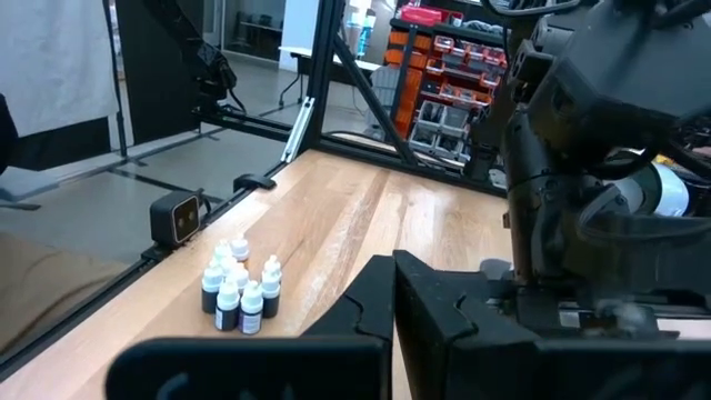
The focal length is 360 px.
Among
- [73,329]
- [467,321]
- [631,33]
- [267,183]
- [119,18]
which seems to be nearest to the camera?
[467,321]

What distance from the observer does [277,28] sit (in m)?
4.569

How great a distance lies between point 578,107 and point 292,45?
16.024 feet

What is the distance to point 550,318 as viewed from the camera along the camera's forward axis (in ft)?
0.641

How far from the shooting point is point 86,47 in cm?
197.0

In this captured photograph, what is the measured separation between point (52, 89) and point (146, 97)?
63.4 cm

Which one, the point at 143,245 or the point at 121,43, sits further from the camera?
the point at 121,43

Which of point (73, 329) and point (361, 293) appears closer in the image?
point (361, 293)

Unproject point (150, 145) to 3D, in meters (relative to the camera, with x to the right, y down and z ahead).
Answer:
(-1.550, -0.432, 2.695)

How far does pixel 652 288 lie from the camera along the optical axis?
15.5 centimetres

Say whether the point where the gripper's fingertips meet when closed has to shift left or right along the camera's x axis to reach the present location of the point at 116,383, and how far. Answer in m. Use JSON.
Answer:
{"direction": "left", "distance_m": 0.035}

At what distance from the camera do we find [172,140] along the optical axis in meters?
2.857

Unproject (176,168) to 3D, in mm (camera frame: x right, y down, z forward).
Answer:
(-1217, -231, 2421)

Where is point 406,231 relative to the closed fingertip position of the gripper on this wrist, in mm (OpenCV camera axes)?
(60, 24, 415)

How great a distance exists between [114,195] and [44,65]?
71.1 centimetres

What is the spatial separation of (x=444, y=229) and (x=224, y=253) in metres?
0.341

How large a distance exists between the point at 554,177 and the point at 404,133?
2.401 m

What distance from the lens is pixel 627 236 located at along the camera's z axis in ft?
0.514

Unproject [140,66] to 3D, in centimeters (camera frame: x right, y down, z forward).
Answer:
(-142.7, -90.0, 236.2)

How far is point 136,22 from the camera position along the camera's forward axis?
2.238 meters

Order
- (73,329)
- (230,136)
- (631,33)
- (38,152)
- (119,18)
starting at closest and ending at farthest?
(631,33) → (73,329) → (38,152) → (119,18) → (230,136)

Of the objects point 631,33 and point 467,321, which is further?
point 631,33

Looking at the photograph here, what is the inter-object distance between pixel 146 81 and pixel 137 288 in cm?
260.6

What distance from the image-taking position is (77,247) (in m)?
1.526

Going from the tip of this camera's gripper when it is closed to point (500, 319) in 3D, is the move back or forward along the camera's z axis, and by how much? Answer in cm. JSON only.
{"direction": "back", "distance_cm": 4.4}

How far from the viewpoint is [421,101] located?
250.9 centimetres

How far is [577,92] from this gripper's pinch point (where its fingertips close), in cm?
12.1
